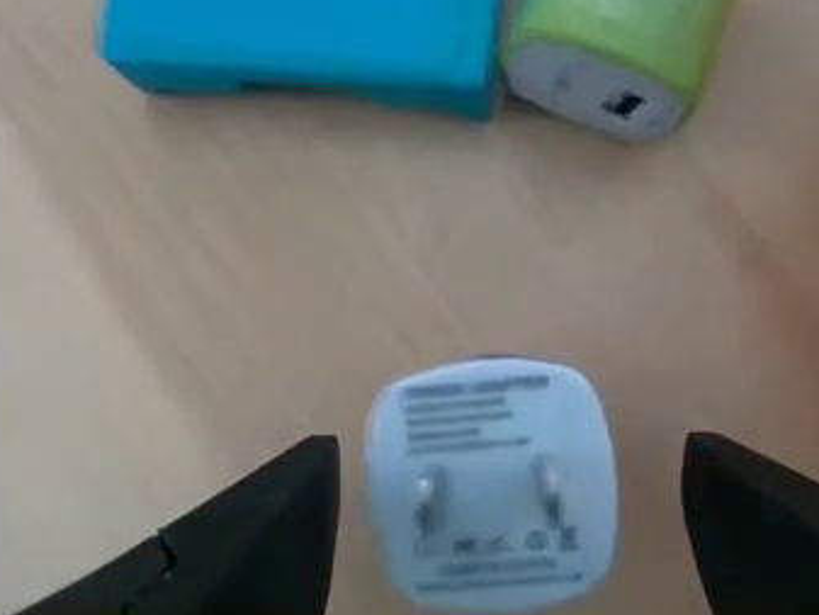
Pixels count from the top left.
With the camera looking straight north, which compass direction, west or east, leads from the white plug block at (489, 487) toward the teal block at (309, 1)? Answer: West.
If a horizontal line swept up the image from its bottom edge, which would it touch first, the green cylinder at (630, 13) or the white plug block at (489, 487)? Answer: The white plug block.
From the camera's view, which side of the green cylinder at (630, 13) faces away from the white plug block at (489, 487), left or right, so a sideways reach there won't hit the white plug block at (489, 487)? Answer: Right.
If I stand where the camera is, which way do I move my hand to go from the green cylinder at (630, 13) to the teal block at (309, 1), left or right? Answer: Left.
